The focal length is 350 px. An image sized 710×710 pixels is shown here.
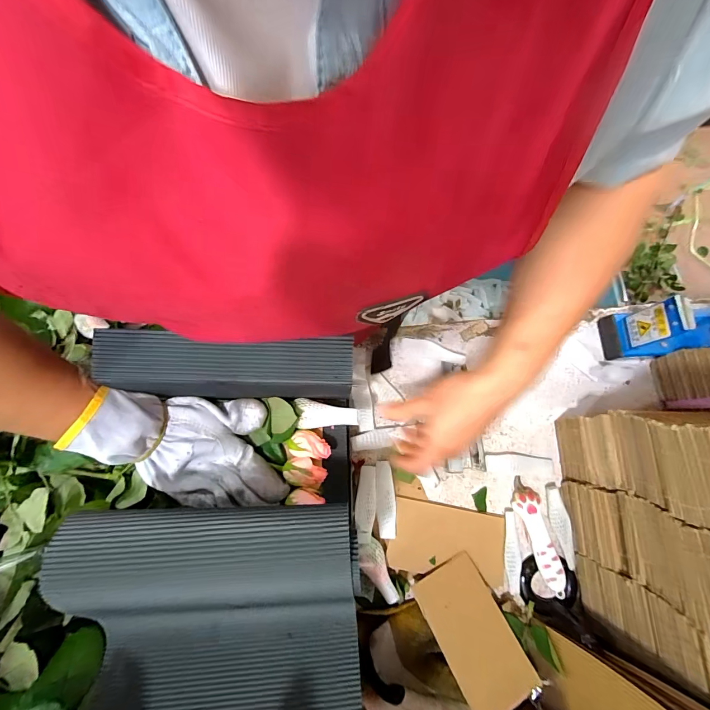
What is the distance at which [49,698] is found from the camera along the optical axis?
272 mm

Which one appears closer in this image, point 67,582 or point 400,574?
point 67,582

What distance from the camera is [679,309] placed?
38.6 centimetres

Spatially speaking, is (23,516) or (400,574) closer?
(23,516)

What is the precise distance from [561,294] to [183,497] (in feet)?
1.33

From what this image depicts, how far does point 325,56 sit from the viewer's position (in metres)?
0.12

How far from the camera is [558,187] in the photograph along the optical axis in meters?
0.18

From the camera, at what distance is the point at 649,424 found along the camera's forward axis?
0.32 meters

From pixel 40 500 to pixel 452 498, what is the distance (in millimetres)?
444

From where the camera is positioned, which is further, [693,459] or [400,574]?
[400,574]

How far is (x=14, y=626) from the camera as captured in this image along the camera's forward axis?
1.044 feet

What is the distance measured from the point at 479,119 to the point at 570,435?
1.399 ft

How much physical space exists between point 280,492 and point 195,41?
35.0cm

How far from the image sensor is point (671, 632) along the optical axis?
0.30m

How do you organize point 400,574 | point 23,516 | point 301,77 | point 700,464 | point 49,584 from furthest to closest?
point 400,574 > point 23,516 > point 700,464 > point 49,584 > point 301,77

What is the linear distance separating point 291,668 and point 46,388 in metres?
0.30

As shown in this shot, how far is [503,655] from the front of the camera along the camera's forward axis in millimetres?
374

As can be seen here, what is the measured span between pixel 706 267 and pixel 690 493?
6.630 feet

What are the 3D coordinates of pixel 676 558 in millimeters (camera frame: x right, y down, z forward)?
(273, 173, 297)

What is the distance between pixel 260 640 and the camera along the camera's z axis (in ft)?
0.96

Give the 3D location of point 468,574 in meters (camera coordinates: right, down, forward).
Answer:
(0.135, 0.260, 0.413)

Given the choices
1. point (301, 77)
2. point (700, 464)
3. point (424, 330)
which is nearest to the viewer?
point (301, 77)

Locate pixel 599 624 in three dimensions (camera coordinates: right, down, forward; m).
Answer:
(0.269, 0.297, 0.385)
